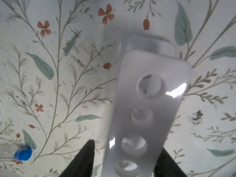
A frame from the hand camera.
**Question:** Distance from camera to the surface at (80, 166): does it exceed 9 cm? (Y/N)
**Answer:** N

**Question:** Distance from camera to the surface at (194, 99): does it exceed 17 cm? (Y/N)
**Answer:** N

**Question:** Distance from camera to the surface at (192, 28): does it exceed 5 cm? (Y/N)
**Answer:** Y

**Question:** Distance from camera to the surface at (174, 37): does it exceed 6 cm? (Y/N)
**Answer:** Y

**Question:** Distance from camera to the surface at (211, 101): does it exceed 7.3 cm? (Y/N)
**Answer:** Y

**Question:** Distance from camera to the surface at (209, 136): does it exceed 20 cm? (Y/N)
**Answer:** N

